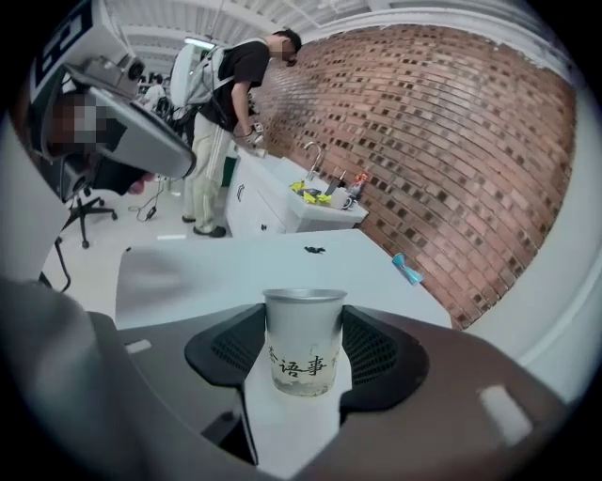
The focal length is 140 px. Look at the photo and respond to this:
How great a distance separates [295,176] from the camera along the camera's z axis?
1.04 m

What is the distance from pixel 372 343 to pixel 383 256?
1.835 feet

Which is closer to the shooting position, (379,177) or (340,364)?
(340,364)

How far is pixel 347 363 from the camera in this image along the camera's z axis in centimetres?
15.7

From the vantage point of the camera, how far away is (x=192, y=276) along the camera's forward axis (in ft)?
0.54

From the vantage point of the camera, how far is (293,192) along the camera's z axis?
1.682ft

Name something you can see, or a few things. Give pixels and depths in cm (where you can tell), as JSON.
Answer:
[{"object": "sink cabinet", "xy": [281, 206], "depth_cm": 58.2}, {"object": "person", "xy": [221, 112]}, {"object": "metal cup", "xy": [305, 323], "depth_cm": 7.9}, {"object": "white table", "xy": [217, 272], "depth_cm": 19.0}]

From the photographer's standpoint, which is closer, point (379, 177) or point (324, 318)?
point (324, 318)

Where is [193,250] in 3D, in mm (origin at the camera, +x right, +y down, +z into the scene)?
(-179, 21, 198)

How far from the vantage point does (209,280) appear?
6.87 inches

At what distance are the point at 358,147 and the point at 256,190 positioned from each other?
2.257 feet

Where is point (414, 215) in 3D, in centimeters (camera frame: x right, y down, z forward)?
(55.9, -11.1, 59.8)

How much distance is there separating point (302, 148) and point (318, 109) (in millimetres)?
382

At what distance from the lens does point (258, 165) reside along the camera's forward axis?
69.2cm

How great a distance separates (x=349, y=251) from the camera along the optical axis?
1.440 feet

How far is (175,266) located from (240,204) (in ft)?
2.88

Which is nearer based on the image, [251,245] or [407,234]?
[251,245]

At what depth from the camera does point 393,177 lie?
0.65 meters
